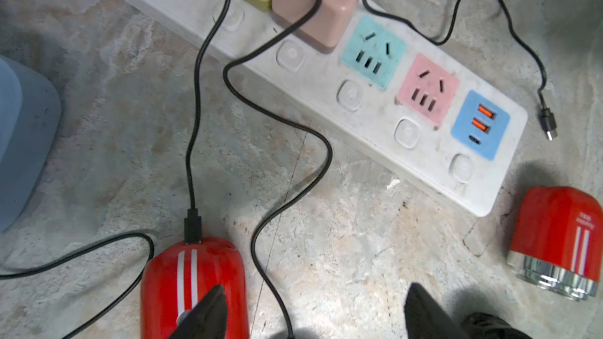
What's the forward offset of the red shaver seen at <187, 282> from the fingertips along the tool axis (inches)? ~1.2in
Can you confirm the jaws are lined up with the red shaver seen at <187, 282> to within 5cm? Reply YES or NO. NO
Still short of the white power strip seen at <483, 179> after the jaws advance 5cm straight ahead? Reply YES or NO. YES
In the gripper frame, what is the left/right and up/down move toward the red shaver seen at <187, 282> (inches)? 2.6in left, 1.4in down
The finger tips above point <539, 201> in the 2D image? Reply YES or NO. NO
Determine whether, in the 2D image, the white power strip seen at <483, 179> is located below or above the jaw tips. above
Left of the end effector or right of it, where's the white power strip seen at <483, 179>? right
